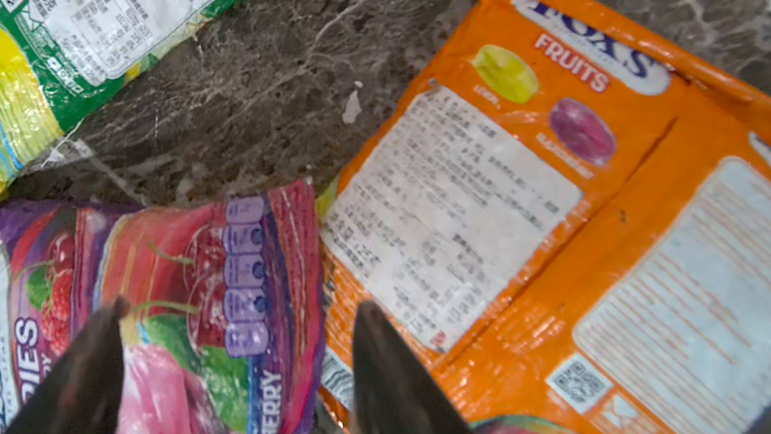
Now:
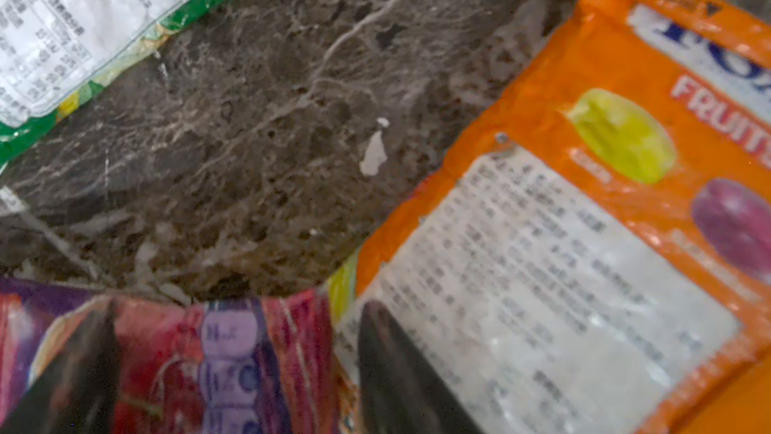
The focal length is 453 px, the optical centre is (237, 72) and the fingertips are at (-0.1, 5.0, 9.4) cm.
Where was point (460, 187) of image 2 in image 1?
[405, 116]
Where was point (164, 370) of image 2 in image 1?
[198, 234]
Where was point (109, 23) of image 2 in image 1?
[165, 12]
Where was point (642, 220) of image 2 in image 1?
[518, 127]
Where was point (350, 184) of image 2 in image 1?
[335, 130]
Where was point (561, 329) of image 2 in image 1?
[470, 204]
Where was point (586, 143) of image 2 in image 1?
[483, 80]
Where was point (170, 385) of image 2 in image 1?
[202, 244]
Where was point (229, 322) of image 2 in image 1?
[245, 202]
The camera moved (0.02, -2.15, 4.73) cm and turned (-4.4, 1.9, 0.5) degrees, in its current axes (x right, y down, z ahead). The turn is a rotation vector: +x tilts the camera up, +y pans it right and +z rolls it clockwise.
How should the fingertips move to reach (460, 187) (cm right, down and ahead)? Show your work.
In image 1: (405, 116)
Lens distortion: small
With the camera's turn undone = (405, 116) rotated by (4.4, -1.9, -0.5) degrees = (388, 79)
Shift in y = 79 - 187 = -108 px
Pixels from centre = 79 - 72 = 7 px
Depth = (focal length · move down - pixels from centre · move ahead) / shift = (453 · (-2.15) - 7 · 4.73) / (-108) = (-973.95 - 33.11) / (-108) = -1007.06 / (-108) = 9.3 cm
Right of the camera ≈ 4.6 cm
Down from the camera ≈ 2.2 cm
Offset = (right, down, depth) - fingertips = (4.6, 2.2, 9.3) - (-0.1, 5.0, 9.4) = (4.7, -2.8, -0.1) cm
If I closed now, would that point be between the fingertips? no
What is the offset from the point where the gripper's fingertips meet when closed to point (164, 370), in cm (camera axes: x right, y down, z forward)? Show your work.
In image 1: (198, 234)
Lens distortion: small
With the camera's turn undone = (198, 234) rotated by (4.4, -1.9, -0.5) degrees = (185, 197)
Shift in y = 197 - 370 = -173 px
Pixels from centre = 197 - 72 = 125 px
Depth = (focal length · move down - pixels from centre · move ahead) / shift = (453 · (-2.15) - 125 · 4.73) / (-173) = (-973.95 - 591.25) / (-173) = -1565.2 / (-173) = 9.0 cm
Right of the camera ≈ -1.4 cm
Down from the camera ≈ 5.6 cm
Offset = (right, down, depth) - fingertips = (-1.4, 5.6, 9.0) - (-0.1, 5.0, 9.4) = (-1.3, 0.6, -0.4) cm
If I closed now, would that point be between the fingertips? yes
